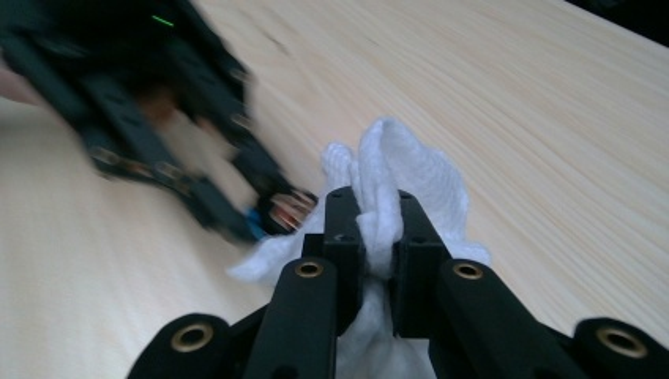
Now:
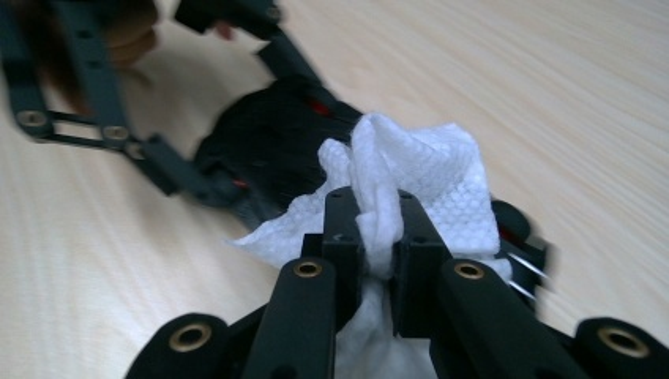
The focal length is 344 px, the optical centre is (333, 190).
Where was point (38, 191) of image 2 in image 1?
[74, 277]
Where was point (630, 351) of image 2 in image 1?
on the gripper
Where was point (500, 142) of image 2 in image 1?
[496, 235]
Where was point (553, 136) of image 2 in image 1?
[548, 228]
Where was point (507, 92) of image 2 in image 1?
[506, 178]
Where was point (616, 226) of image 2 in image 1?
hidden
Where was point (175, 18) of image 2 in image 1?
moved
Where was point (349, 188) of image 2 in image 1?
moved
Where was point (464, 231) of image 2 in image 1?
hidden
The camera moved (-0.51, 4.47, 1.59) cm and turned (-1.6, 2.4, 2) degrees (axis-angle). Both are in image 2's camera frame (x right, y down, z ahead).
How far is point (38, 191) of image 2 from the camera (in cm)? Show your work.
In image 1: (74, 277)
Lens distortion: small
With the camera's turn undone = (74, 277) rotated by (1.6, -2.4, -2) degrees = (56, 279)
Shift in y = 279 - 191 = 88 px
Pixels from centre = 279 - 190 = 89 px
Depth = (focal length × move down - pixels from centre × move ahead) / shift = (344 × 4.47 - 89 × 1.59) / 88 = (1537.68 - 141.51) / 88 = 1396.17 / 88 = 15.9 cm
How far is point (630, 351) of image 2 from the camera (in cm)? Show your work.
In image 1: it moves with the camera, so can't triangulate
Estimated depth ≈ 5.1 cm
